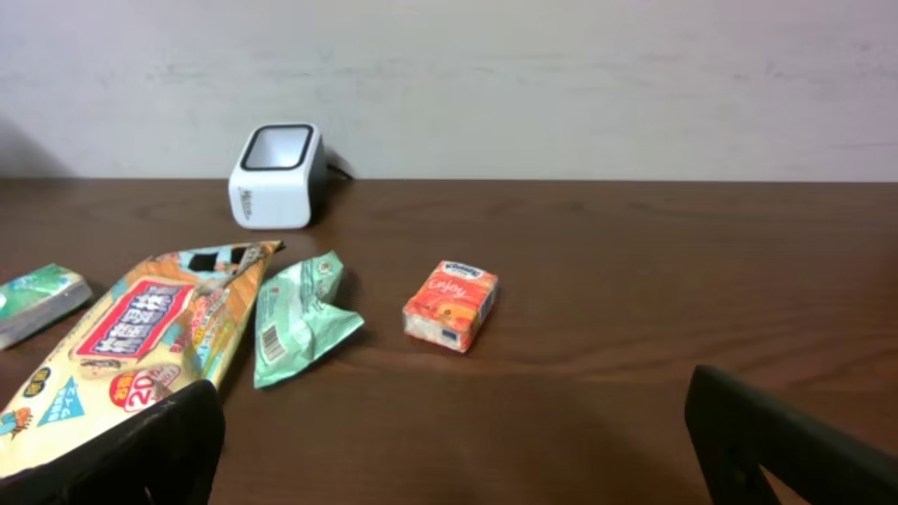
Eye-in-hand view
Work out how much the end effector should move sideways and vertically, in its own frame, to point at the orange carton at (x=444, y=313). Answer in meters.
Shift 0.002 meters left and 0.106 meters down.

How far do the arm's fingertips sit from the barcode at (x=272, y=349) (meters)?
It's 0.246 meters.

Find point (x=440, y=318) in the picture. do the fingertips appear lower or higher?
The fingertips are lower in the picture.

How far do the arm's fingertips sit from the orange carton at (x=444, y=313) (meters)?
It's 0.233 meters.

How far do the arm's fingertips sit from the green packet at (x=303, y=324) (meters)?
It's 0.237 meters.

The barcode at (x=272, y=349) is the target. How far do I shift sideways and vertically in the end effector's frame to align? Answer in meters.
The in-plane displacement from the gripper axis to the barcode at (x=272, y=349) amounts to 0.118 meters left and 0.119 meters down.

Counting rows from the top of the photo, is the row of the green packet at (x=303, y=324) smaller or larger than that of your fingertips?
The row number is smaller for the green packet at (x=303, y=324).

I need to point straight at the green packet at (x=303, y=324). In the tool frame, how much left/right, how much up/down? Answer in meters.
It's 0.098 meters left and 0.104 meters down in the gripper's frame.

